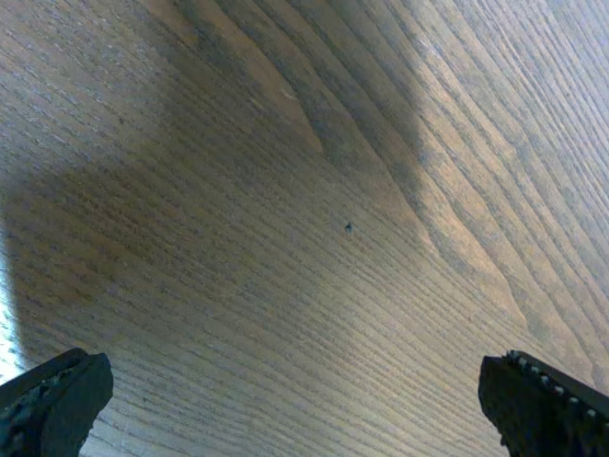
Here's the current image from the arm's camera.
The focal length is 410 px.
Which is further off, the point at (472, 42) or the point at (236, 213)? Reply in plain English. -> The point at (472, 42).
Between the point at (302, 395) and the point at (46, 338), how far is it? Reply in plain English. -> Roughly 97 mm in a straight line.
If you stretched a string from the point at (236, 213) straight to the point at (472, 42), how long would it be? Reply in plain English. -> Somewhere around 139 mm.
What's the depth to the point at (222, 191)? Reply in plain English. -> 146 mm or so.
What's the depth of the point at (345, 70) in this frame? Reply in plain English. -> It's roughly 164 mm from the lens.
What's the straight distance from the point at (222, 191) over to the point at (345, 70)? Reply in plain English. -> My estimate is 69 mm.
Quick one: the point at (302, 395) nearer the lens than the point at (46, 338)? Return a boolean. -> False
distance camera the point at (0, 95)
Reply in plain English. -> About 114 mm.
